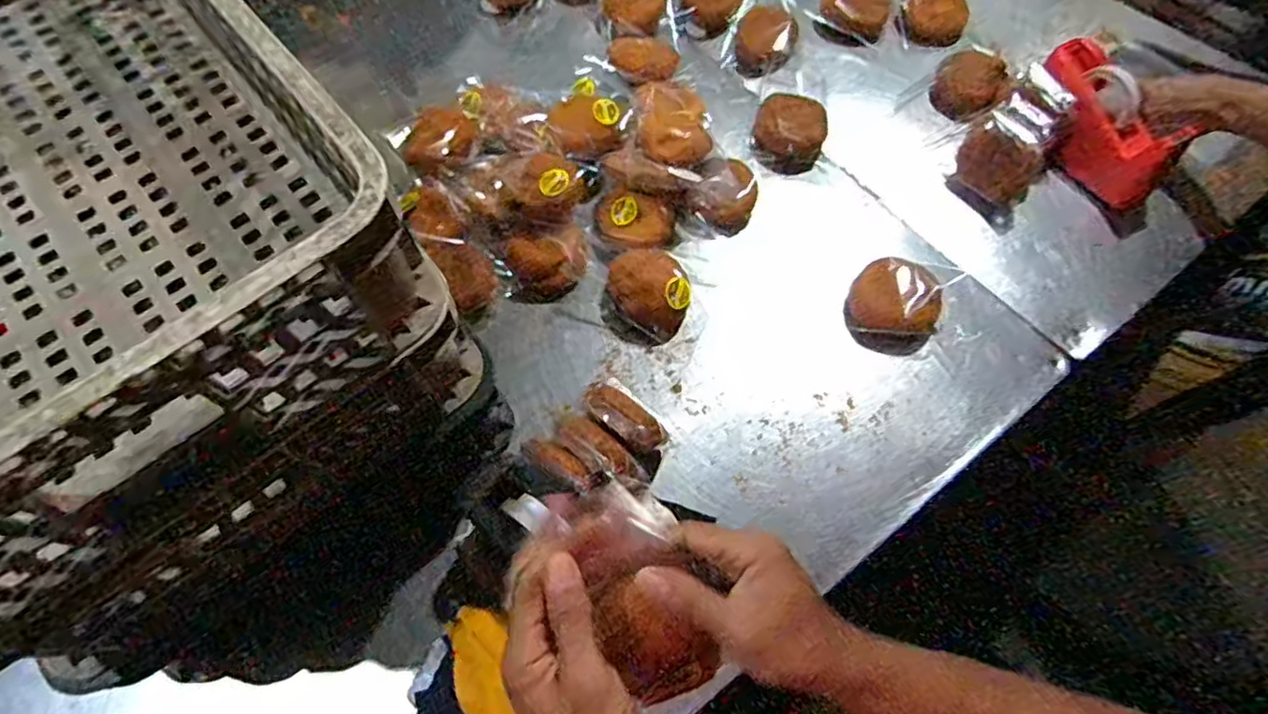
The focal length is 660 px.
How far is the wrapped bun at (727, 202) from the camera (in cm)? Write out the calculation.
Edge pixels: (750, 167), (704, 224)
Physical size ≈ 9.2 cm
Size in pixels = √((750 − 704)² + (224 − 167)²) = 73 px
Distance from the camera = focal length × physical size / size in pixels = 660 × 9.2 / 73 = 83.2 cm
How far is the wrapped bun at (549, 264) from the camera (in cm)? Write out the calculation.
Edge pixels: (502, 260), (587, 260)
Physical size ≈ 10.4 cm
Size in pixels = 587 − 502 = 85 px
Distance from the camera = focal length × physical size / size in pixels = 660 × 10.4 / 85 = 80.8 cm
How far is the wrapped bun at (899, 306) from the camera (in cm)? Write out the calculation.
Edge pixels: (843, 306), (943, 306)
Physical size ≈ 11.6 cm
Size in pixels = 943 − 843 = 100 px
Distance from the camera = focal length × physical size / size in pixels = 660 × 11.6 / 100 = 76.6 cm
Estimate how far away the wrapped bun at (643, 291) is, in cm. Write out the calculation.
Edge pixels: (648, 248), (648, 344)
Physical size ≈ 11.3 cm
Size in pixels = 344 − 248 = 96 px
Distance from the camera = focal length × physical size / size in pixels = 660 × 11.3 / 96 = 77.7 cm
